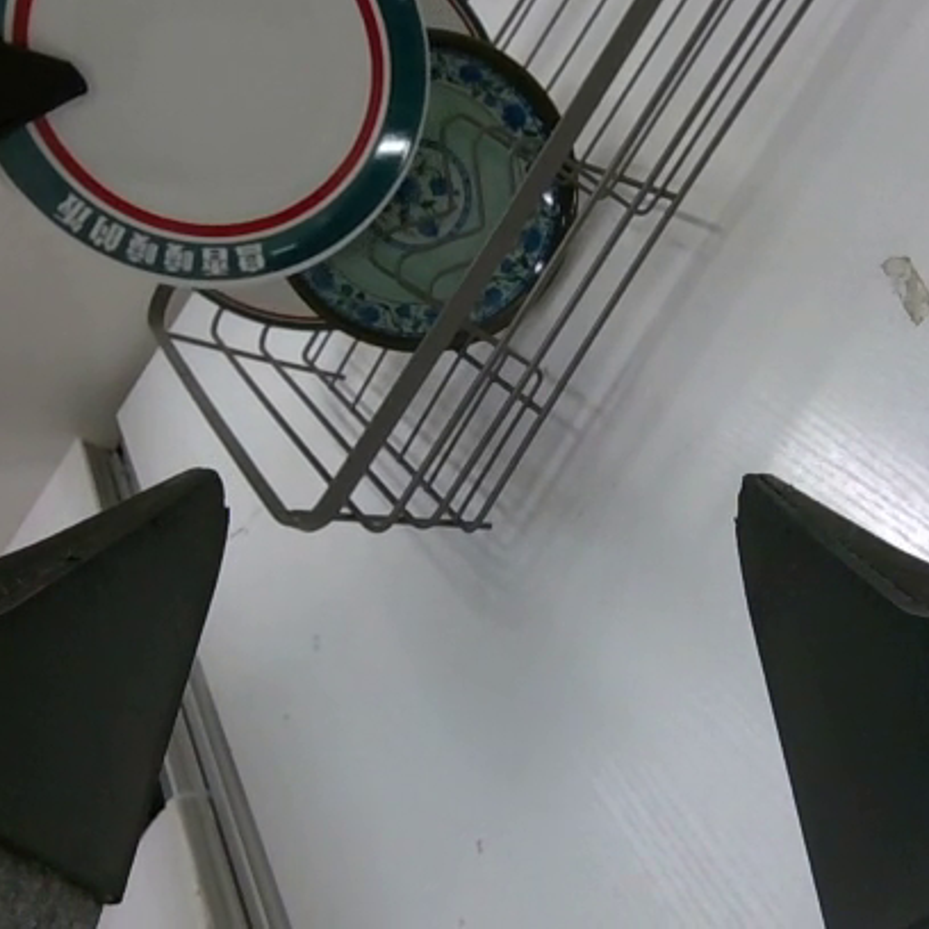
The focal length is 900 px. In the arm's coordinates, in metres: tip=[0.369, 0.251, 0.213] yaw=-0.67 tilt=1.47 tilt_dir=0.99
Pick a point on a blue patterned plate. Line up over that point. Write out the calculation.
Blue patterned plate: at (470, 212)
Spot straight below the gripper: (903, 694)
Error right in the image ≈ -0.137 m
Error up in the image ≈ 0.239 m
Image right, in the arm's axes = (cos(yaw), sin(yaw)) = (cos(-0.67), sin(-0.67)) = (0.784, -0.621)
Image up, in the arm's axes = (-sin(yaw), cos(yaw)) = (0.621, 0.784)
Move = error right × image right + error up × image up = -0.137 × (0.784, -0.621) + 0.239 × (0.621, 0.784) = (0.041, 0.272) m
New position = tip + move = (0.369, 0.251) + (0.041, 0.272) = (0.410, 0.523) m
Length of the move = √(0.041² + 0.272²) = 0.275 m
Lined up before moving (within 0.02 m)? 0.275 ≥ 0.02, so no
